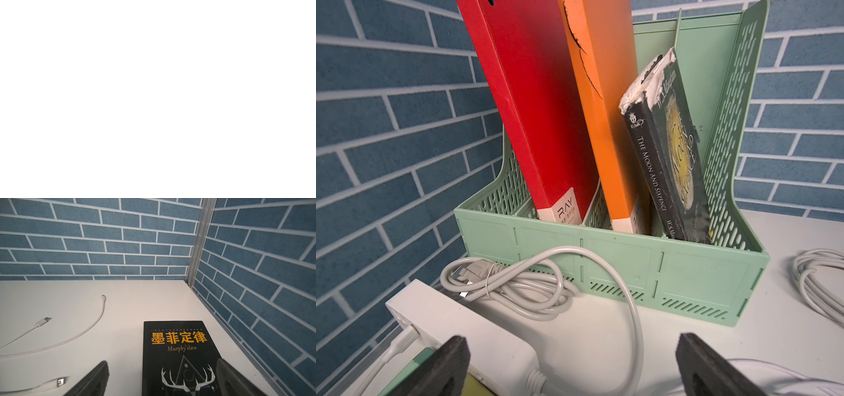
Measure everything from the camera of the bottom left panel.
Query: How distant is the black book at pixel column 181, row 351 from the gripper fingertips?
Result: 13.5 centimetres
